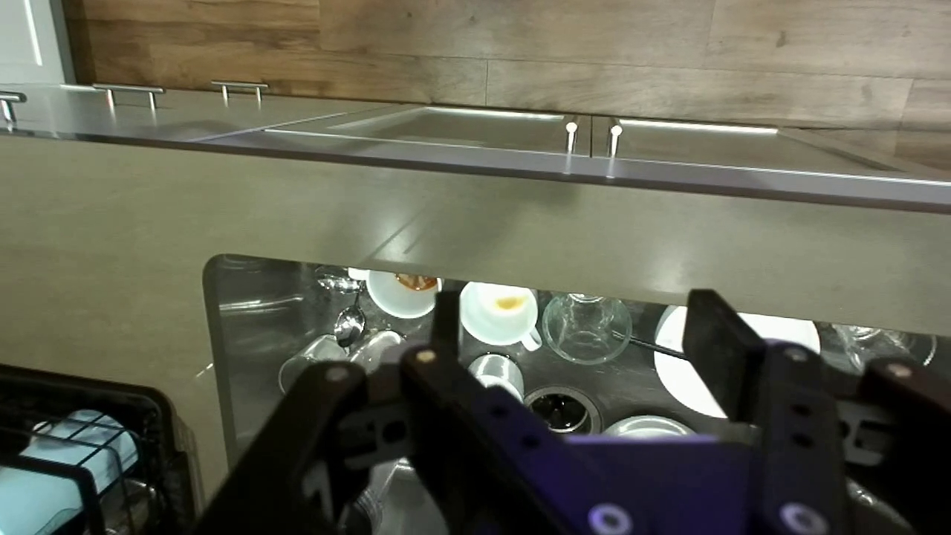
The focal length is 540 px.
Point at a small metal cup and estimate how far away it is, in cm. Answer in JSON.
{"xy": [493, 368], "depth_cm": 69.7}
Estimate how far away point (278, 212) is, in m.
0.486
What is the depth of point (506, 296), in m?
0.676
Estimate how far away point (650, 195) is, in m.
0.417
